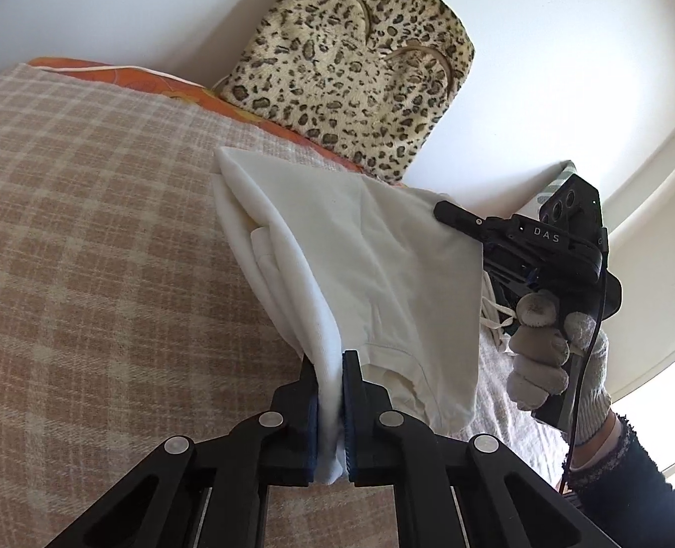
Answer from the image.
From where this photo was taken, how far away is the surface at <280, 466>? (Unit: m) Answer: 0.064 m
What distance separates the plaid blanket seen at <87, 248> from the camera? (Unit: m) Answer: 0.140 m
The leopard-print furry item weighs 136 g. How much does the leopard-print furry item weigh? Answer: 136 g
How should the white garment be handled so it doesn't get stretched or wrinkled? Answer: Grip it gently and avoid pulling.
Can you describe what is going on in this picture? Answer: Two black grippers are holding a white cloth garment above a bed with a beige and brown plaid cover. The gripper on the right is held by a gloved hand. A leopard-print furry item lies near the wall.
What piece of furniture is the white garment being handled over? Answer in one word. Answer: Bed
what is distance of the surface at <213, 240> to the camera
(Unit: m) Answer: 0.209 m
